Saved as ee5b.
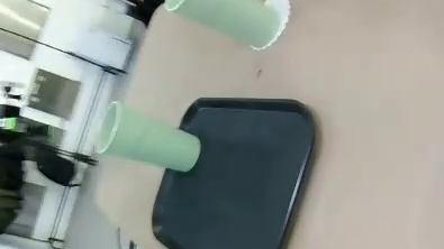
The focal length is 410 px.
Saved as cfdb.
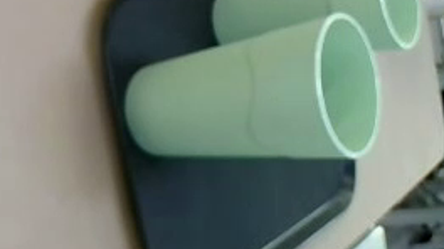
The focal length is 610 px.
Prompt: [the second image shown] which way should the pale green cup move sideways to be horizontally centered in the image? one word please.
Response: left

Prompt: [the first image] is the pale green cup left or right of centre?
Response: left

